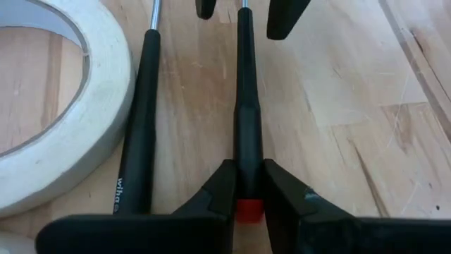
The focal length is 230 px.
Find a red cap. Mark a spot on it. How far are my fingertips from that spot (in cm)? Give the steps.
Where the fingertips would meet: pixel (248, 166), depth: about 10.9 cm
Red cap: pixel (249, 207), depth: about 9.4 cm
Ahead = object depth - fingertip depth = 9.4 - 10.9 = -1.5 cm
Right of the fingertips: about -0.1 cm
Down from the fingertips: about 1.4 cm
Straight-line distance = sqrt(ahead^2 + right^2 + down^2) = sqrt((-1.5)^2 + (-0.1)^2 + 1.4^2) = 2.1 cm
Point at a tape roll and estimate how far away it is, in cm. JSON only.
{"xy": [44, 166], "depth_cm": 7.9}
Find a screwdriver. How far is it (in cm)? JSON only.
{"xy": [135, 178], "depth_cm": 9.1}
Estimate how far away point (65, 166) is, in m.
0.080
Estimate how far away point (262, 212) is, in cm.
9.5
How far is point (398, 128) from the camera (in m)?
0.140
